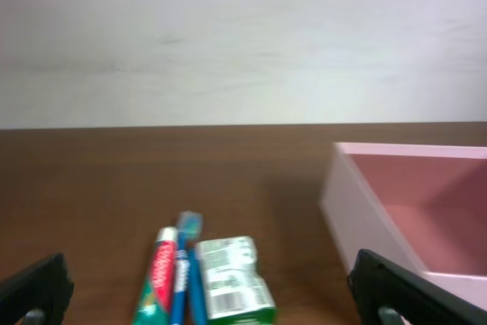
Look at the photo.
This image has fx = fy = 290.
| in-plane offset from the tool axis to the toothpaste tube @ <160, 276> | 4.8 centimeters left, then 14.2 centimeters down |
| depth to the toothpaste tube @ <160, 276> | 27.1 centimeters |
